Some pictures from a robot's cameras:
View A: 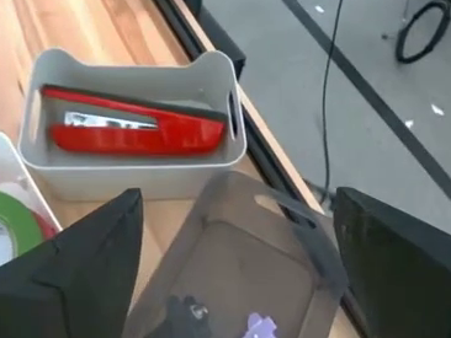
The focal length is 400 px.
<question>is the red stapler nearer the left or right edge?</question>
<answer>left</answer>
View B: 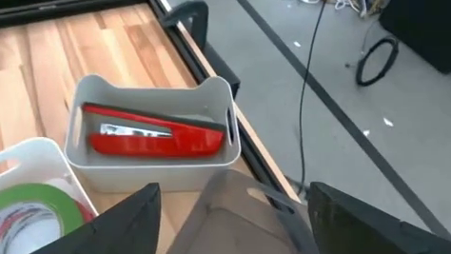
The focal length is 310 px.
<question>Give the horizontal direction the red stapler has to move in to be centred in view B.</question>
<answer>right</answer>
